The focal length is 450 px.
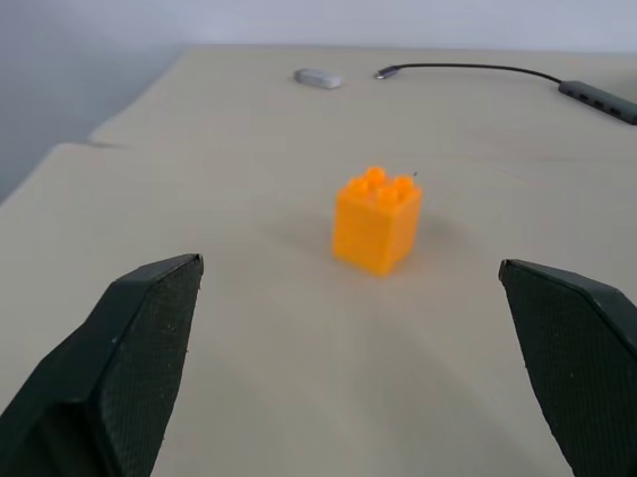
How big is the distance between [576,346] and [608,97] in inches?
19.62

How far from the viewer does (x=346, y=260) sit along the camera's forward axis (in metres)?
0.22

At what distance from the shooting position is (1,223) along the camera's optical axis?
0.806ft

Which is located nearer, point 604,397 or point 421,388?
point 604,397

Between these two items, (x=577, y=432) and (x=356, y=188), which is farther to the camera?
(x=356, y=188)

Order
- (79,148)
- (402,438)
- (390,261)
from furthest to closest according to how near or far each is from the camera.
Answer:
1. (79,148)
2. (390,261)
3. (402,438)

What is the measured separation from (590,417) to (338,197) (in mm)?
162

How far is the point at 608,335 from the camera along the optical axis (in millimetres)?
66

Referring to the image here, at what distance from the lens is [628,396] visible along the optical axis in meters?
0.06

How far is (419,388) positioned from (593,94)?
1.515ft

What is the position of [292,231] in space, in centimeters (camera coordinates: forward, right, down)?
(24.4, -1.4, -0.4)

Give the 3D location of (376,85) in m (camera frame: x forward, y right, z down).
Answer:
(0.517, 0.067, -0.178)

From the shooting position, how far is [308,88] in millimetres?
502

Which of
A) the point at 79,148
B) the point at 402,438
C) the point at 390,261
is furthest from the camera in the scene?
the point at 79,148

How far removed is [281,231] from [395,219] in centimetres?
6.7

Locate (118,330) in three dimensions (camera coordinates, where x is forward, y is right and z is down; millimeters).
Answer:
(64, -29, 13)

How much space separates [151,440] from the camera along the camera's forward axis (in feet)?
0.23

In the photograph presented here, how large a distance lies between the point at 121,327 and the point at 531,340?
2.98 inches

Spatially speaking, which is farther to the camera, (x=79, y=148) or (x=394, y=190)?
(x=79, y=148)

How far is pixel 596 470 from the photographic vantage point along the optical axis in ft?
0.22

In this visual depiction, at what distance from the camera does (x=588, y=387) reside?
70 mm

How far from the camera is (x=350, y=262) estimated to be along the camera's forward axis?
22.2 centimetres

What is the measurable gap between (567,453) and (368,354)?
0.10 metres
